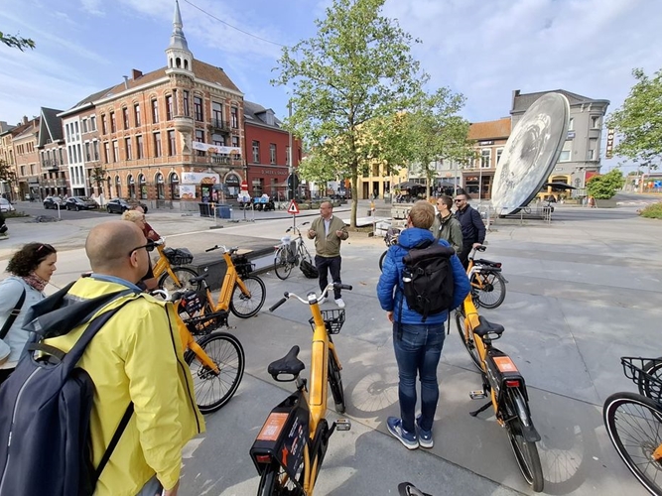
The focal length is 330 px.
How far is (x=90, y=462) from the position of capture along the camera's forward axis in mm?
1211

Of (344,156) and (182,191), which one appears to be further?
(182,191)

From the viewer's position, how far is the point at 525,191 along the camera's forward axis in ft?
52.6

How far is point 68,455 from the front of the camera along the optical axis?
1.11 metres

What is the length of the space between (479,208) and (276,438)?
21.2 meters

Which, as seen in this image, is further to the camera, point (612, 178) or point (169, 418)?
point (612, 178)

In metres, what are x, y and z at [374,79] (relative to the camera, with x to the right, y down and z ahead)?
(1.69, -6.49, 12.80)

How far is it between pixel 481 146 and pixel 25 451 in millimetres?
56686

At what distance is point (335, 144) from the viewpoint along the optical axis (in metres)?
13.5

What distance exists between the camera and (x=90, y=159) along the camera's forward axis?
40.1 metres

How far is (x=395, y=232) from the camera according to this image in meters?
8.74

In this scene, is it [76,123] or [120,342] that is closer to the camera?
[120,342]

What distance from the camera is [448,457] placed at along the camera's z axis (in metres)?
2.46

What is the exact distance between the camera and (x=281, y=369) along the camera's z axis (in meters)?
2.05

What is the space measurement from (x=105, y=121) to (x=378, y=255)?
39.8 metres

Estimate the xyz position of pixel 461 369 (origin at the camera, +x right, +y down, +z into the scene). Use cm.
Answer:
(143, 133, 364)

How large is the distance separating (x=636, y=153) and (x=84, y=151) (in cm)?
5280

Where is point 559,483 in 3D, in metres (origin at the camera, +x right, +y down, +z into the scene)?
(1.55, 1.59, 2.25)

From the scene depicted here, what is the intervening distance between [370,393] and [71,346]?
2.67m

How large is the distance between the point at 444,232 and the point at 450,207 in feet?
1.26

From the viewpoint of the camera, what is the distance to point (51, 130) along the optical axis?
154 feet

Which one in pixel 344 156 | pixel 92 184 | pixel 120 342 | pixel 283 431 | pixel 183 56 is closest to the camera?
pixel 120 342

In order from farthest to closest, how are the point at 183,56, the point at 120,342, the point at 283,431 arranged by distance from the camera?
the point at 183,56
the point at 283,431
the point at 120,342
